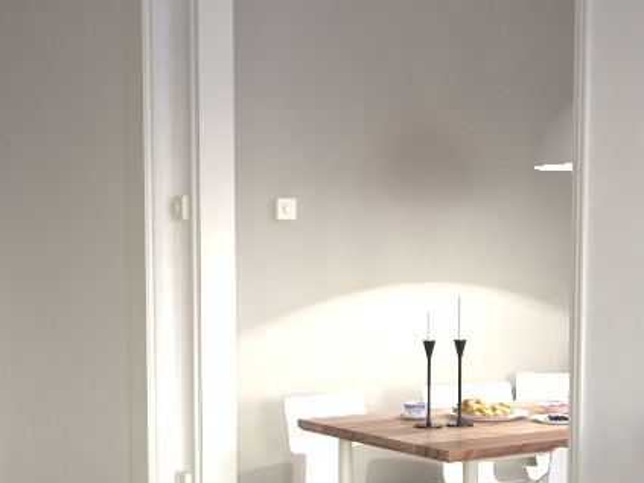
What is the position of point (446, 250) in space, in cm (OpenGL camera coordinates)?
(53, -4, -576)

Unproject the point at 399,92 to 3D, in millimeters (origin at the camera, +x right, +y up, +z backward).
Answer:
(318, 607, -5626)

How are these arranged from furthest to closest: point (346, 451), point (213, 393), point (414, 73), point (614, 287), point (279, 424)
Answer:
point (414, 73) → point (279, 424) → point (213, 393) → point (346, 451) → point (614, 287)

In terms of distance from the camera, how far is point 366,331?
18.2 feet

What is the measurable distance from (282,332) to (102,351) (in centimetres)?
73

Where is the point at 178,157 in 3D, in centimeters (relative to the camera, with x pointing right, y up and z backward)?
(-53, 31, -508)

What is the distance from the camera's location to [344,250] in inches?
216

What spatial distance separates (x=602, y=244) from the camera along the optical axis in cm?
321

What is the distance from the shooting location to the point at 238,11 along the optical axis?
5220 millimetres

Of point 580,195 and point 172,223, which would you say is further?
point 172,223

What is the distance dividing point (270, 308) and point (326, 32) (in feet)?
3.65

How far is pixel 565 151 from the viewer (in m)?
4.64

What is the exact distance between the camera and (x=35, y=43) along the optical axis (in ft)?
19.5

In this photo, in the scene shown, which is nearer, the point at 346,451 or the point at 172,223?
the point at 346,451

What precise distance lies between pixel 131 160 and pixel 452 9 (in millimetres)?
1573

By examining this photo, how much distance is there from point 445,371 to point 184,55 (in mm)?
1762

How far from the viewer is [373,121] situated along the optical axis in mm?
5561

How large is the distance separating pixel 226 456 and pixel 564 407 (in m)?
1.27

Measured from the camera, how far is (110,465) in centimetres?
534

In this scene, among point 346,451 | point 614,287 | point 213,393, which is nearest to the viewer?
point 614,287

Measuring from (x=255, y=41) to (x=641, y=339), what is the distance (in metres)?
2.57

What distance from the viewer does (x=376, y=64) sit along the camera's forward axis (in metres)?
5.57

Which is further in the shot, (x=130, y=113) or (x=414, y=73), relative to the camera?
(x=414, y=73)
